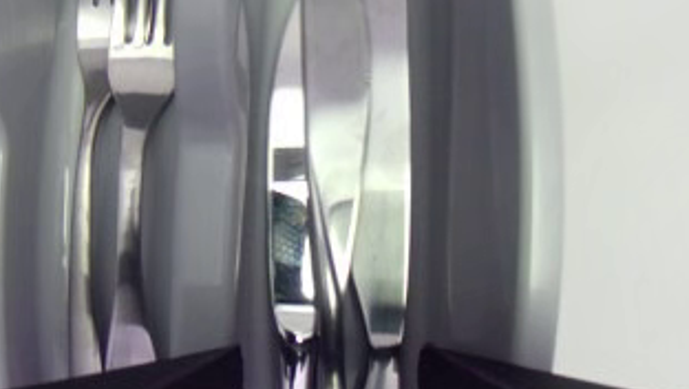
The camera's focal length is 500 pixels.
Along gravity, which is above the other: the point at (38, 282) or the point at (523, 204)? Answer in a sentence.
The one that's higher is the point at (523, 204).
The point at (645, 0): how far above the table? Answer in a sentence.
Measured up from the table, the point at (645, 0) is at 0.0 centimeters.
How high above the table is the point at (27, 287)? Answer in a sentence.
Relative to the table, the height of the point at (27, 287) is 1.8 centimeters.
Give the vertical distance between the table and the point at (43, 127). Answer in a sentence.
The point at (43, 127) is 1.6 centimeters above the table.
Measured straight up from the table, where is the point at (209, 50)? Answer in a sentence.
The point at (209, 50) is 3.7 centimeters above the table.
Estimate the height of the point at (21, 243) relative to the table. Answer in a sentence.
Measured up from the table, the point at (21, 243) is at 2.0 centimeters.
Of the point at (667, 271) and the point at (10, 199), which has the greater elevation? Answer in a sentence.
The one that's higher is the point at (10, 199).
